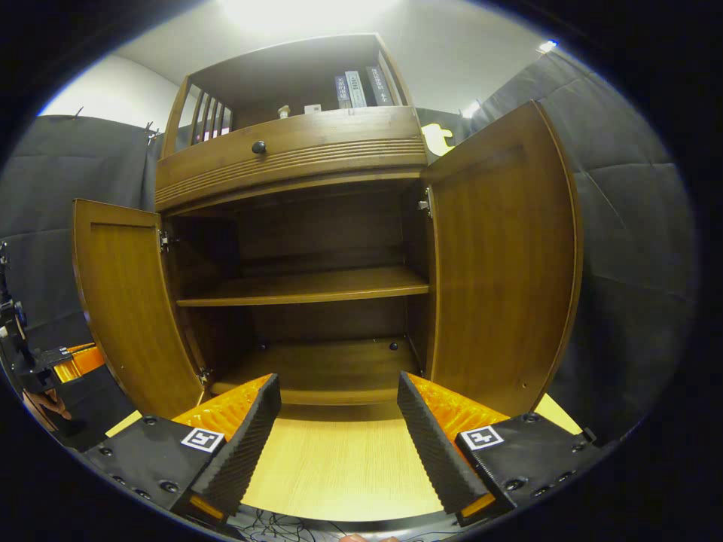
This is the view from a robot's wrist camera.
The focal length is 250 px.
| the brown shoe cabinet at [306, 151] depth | 34 centimetres |
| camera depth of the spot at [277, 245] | 70 centimetres |
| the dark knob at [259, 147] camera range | 32 centimetres |
